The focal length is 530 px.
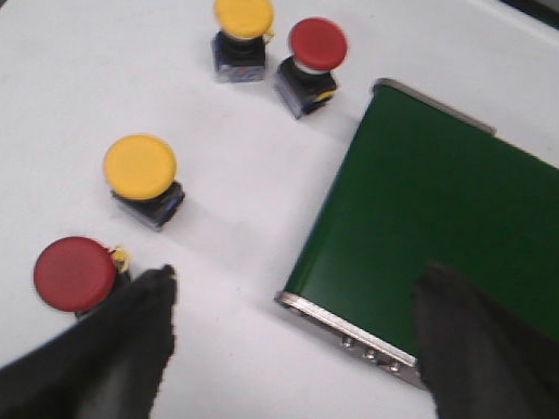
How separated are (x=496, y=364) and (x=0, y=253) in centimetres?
32.7

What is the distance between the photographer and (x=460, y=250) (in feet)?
1.012

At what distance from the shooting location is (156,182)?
0.286 m

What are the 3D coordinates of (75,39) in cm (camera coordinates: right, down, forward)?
(-14.8, -12.3, 38.7)

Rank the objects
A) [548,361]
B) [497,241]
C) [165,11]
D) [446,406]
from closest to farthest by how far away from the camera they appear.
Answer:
[548,361] < [446,406] < [497,241] < [165,11]

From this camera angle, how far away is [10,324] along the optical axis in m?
0.329

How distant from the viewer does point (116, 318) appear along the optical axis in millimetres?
95

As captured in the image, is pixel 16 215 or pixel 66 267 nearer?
pixel 66 267

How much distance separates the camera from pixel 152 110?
37.7 cm

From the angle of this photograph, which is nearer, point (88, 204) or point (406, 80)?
point (88, 204)

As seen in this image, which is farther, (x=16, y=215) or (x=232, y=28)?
(x=16, y=215)

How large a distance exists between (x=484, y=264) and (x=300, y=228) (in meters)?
0.121

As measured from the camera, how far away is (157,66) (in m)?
0.388

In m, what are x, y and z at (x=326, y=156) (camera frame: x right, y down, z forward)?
(0.034, -0.039, 0.384)

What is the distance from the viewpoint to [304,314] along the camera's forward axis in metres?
0.291

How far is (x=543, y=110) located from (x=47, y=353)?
436 mm

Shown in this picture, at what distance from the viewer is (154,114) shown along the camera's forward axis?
37.7 cm

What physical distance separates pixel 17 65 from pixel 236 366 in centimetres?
25.5

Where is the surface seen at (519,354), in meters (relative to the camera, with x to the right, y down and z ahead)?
(0.036, 0.022, 0.080)

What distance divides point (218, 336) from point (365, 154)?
0.147 m

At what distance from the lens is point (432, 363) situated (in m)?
0.112

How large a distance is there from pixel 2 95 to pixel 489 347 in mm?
372

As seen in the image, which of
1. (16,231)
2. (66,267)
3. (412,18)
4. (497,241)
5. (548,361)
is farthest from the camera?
(412,18)
